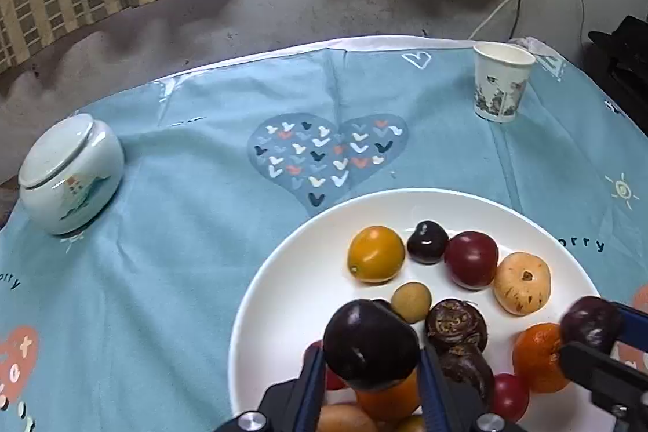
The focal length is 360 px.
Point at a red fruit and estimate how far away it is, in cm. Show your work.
Location: (471, 256)
Edge pixels: (464, 286), (478, 232)
Apparent size = √((478 − 464)² + (286 − 232)²) = 56 px
True size ≈ 3.9 cm
Distance from the camera = focal length × true size / apparent size = 360 × 3.9 / 56 = 25.1 cm
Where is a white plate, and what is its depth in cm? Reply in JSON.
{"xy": [304, 282], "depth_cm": 24.3}
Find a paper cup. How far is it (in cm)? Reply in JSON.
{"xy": [503, 67], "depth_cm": 31.7}
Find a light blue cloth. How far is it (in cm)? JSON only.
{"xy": [130, 305], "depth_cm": 24.1}
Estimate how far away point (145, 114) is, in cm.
38.4
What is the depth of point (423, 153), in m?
0.341
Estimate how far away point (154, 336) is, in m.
0.229
